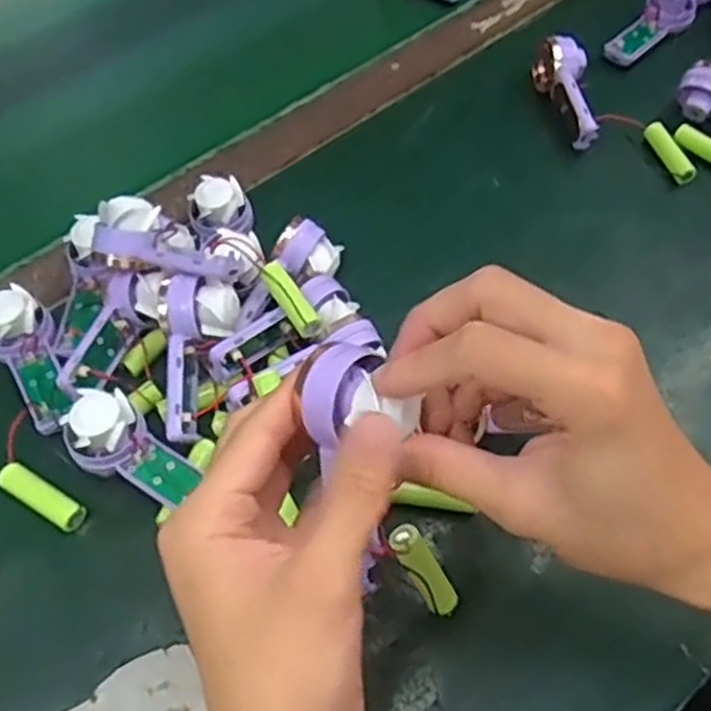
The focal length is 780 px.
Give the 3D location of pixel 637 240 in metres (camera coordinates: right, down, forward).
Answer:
(0.181, -0.074, 0.493)

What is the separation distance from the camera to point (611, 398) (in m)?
0.240

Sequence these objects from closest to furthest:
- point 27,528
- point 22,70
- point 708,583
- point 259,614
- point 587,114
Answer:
point 259,614 < point 708,583 < point 27,528 < point 587,114 < point 22,70

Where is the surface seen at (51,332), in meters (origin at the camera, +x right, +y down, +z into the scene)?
(-0.181, -0.014, 0.473)

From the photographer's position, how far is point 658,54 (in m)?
0.597

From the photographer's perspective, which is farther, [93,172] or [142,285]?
[93,172]

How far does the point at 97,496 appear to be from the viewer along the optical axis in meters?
0.420

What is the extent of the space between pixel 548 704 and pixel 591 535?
5.68 inches

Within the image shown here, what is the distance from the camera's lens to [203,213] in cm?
49.2

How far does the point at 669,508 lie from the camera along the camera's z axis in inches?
10.12

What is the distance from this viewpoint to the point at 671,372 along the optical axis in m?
0.451

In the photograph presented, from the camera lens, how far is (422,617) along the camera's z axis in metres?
0.378

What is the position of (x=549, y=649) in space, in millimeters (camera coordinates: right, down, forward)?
(92, 139, 370)

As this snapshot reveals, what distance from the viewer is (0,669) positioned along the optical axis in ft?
1.256

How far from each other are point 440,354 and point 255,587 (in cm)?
9.3

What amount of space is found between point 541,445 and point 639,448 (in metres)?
0.031

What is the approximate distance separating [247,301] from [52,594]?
0.182 m

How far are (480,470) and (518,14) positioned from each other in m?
0.489

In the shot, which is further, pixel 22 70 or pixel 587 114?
pixel 22 70

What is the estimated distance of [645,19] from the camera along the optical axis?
0.599 metres

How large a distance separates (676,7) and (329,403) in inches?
19.75

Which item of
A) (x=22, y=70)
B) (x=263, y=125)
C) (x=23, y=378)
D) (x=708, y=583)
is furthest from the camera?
(x=22, y=70)

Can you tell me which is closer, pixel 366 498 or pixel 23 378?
pixel 366 498
